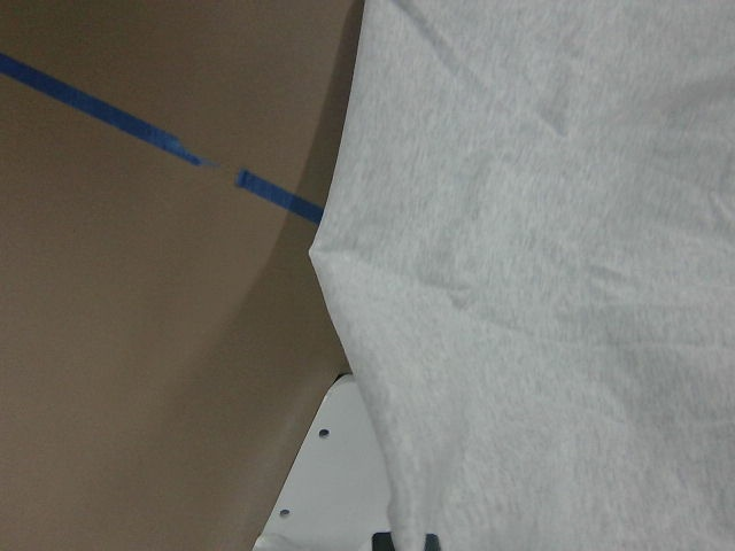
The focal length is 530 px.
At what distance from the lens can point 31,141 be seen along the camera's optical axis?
295 mm

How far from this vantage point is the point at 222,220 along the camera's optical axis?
313 millimetres

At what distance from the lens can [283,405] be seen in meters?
0.337

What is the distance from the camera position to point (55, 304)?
1.025ft

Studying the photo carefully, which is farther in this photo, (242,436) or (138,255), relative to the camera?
(242,436)

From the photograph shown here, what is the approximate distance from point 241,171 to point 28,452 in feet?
0.715

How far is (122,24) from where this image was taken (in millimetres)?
291

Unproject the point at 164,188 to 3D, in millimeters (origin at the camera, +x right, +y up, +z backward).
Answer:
(-117, 52, -308)

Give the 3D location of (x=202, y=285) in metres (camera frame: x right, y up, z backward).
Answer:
(-0.098, -0.004, -0.318)

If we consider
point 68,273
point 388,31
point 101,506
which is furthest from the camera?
point 101,506

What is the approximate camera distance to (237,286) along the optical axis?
1.048 ft

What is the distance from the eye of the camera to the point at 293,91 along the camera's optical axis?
12.06 inches

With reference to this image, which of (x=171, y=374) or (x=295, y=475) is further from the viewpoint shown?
(x=295, y=475)

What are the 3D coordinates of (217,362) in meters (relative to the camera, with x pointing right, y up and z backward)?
(-0.092, -0.051, -0.327)

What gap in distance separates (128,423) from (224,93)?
8.15 inches

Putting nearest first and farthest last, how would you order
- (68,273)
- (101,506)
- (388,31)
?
(388,31) < (68,273) < (101,506)

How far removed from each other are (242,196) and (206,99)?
0.058 meters

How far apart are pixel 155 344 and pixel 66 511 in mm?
125

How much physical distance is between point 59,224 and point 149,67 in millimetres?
103

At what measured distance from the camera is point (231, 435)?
1.110 feet

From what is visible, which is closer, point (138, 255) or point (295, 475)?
point (138, 255)

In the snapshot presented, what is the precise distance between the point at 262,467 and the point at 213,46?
0.844 feet

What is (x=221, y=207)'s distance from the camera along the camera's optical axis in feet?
1.022
